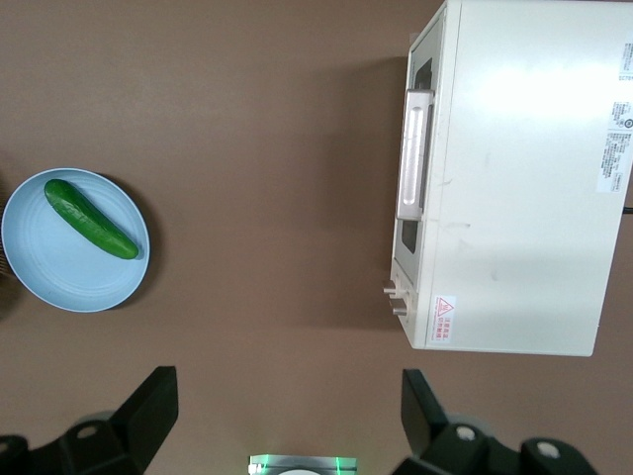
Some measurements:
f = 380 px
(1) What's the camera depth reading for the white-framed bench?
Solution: There isn't a white-framed bench in this view.
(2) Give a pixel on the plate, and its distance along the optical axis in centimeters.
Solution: [59, 278], 60.5 centimetres
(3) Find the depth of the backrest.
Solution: I can't find the backrest in this picture.
